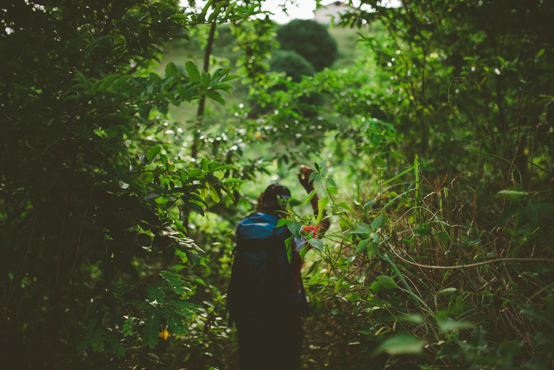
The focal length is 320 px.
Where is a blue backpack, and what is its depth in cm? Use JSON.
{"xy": [264, 273], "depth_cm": 177.6}
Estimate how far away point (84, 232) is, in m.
1.47
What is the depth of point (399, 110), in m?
2.61
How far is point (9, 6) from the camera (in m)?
1.46
